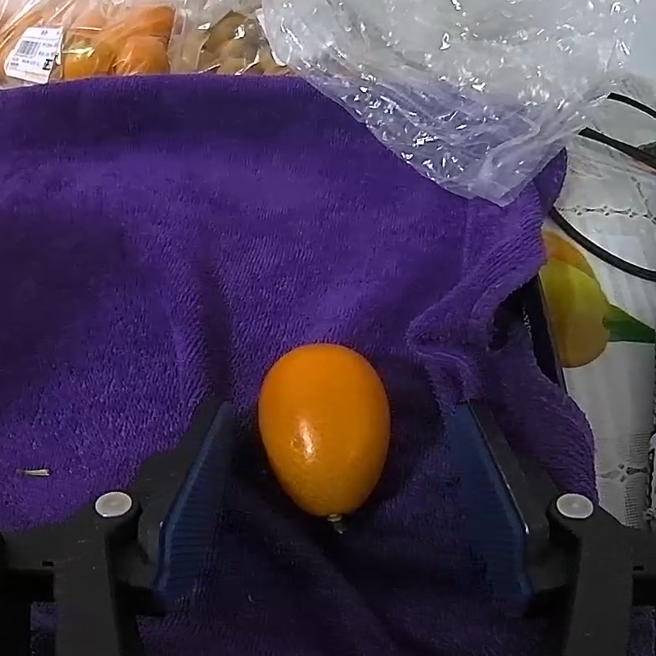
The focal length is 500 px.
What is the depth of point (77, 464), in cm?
11.8
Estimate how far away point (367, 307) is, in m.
0.15
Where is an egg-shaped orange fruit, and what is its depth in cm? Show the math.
Position in the image: (322, 401)
Opposite edges: (259, 430), (388, 430)
Apparent size = 388 - 259 = 129 px
True size ≈ 3.0 cm
Depth = focal length × true size / apparent size = 500 × 3.0 / 129 = 11.6 cm
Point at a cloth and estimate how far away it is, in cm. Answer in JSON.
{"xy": [102, 252], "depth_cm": 16.8}
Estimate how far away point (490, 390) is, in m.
0.12
